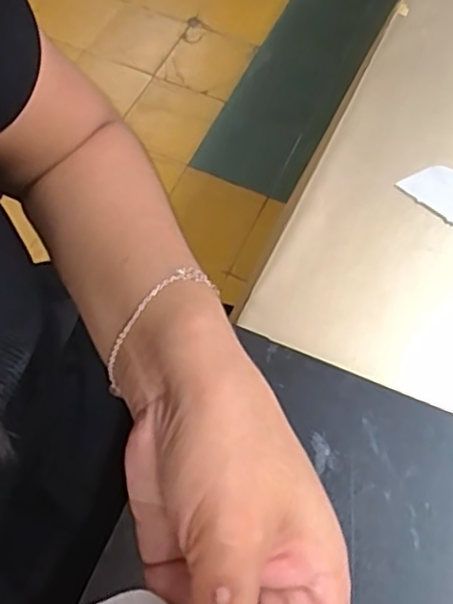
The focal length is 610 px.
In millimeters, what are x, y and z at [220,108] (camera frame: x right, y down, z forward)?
(-14, -459, 1390)

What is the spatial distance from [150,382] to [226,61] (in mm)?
1296

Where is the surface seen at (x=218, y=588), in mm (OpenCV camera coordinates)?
(-1, 82, 196)

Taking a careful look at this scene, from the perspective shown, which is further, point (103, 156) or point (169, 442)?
point (103, 156)

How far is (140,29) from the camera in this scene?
1499mm

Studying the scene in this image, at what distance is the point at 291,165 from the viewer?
4.338 feet

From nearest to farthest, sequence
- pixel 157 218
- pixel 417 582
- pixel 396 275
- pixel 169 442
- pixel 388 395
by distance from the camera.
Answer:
pixel 169 442, pixel 157 218, pixel 417 582, pixel 388 395, pixel 396 275

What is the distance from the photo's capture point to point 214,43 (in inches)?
56.17

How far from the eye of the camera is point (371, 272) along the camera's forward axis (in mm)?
453

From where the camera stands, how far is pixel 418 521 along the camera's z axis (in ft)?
1.227

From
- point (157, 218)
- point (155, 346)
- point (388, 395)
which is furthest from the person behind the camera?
point (388, 395)

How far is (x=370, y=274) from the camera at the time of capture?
452mm

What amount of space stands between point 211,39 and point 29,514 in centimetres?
128.4

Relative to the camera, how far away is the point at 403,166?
19.12 inches

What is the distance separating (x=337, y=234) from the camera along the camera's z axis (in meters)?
0.469

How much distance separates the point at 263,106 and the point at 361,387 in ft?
3.459

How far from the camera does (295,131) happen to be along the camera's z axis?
51.09 inches

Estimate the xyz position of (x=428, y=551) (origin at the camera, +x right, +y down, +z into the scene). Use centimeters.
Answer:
(11.8, 14.1, 36.8)

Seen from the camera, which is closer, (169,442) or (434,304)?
(169,442)

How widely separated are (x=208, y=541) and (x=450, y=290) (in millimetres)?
308

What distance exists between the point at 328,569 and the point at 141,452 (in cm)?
7.5

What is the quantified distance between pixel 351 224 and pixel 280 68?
101.3cm

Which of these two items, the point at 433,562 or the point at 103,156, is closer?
the point at 103,156
